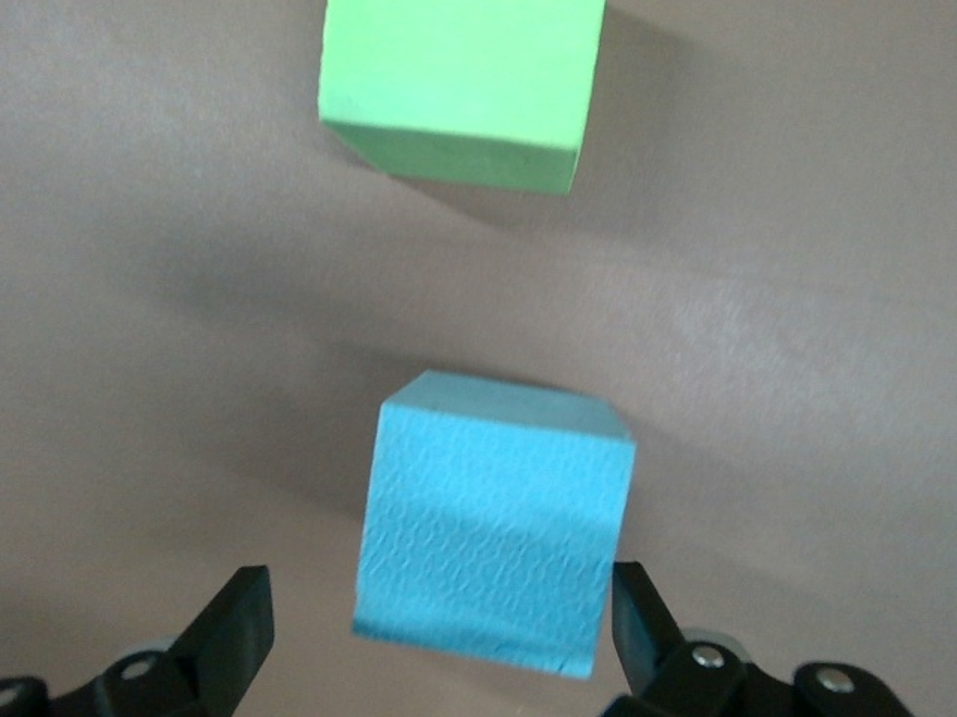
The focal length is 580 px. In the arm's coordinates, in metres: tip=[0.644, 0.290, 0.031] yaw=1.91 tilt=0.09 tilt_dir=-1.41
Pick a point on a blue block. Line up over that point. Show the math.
Blue block: at (500, 486)
Going straight down, the gripper lands at: (444, 571)
Offset right in the image ≈ 0.017 m
Offset up in the image ≈ 0.034 m
Image right, in the arm's axes = (cos(yaw), sin(yaw)) = (cos(1.91), sin(1.91)) = (-0.333, 0.943)
Image up, in the arm's axes = (-sin(yaw), cos(yaw)) = (-0.943, -0.333)
Move = offset right × image right + offset up × image up = 0.017 × (-0.333, 0.943) + 0.034 × (-0.943, -0.333) = (-0.038, 0.005) m
New position = tip + move = (0.644, 0.290) + (-0.038, 0.005) = (0.606, 0.295) m
Distance to move = √((-0.038)² + 0.005²) = 0.038 m
Lined up to begin with (within 0.02 m)? 0.038 ≥ 0.02, so no
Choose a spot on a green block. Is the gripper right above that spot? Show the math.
Green block: at (450, 90)
Going straight down, the gripper lands at: (444, 571)
Offset right in the image ≈ 0.008 m
Offset up in the image ≈ 0.119 m
Image right, in the arm's axes = (cos(yaw), sin(yaw)) = (cos(1.91), sin(1.91)) = (-0.333, 0.943)
Image up, in the arm's axes = (-sin(yaw), cos(yaw)) = (-0.943, -0.333)
Move = offset right × image right + offset up × image up = 0.008 × (-0.333, 0.943) + 0.119 × (-0.943, -0.333) = (-0.115, -0.032) m
New position = tip + move = (0.644, 0.290) + (-0.115, -0.032) = (0.529, 0.258) m
Distance to move = √((-0.115)² + (-0.032)²) = 0.119 m
Lined up (within 0.02 m)? 0.119 ≥ 0.02, so no
